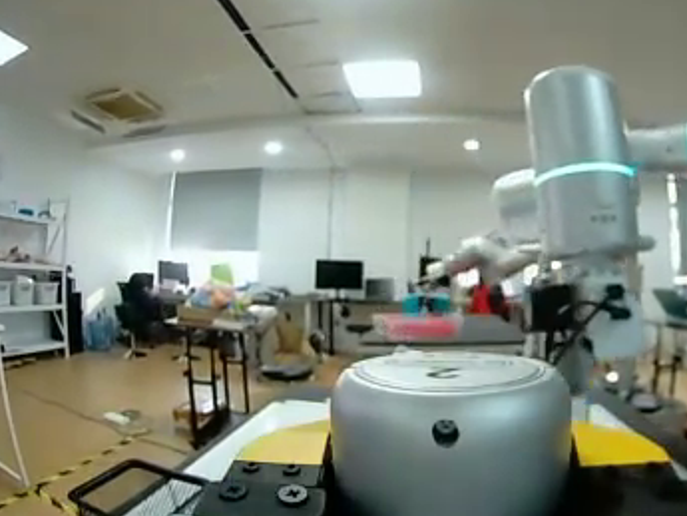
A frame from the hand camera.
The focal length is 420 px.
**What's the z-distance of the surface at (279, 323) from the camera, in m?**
~3.633m.

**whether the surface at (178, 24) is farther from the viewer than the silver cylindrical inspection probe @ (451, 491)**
Yes.

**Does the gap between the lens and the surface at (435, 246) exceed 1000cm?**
No.

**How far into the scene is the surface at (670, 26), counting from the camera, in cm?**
~183.6cm.

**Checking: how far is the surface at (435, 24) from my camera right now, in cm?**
~246.3cm.

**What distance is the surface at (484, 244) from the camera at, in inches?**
~69.0in.

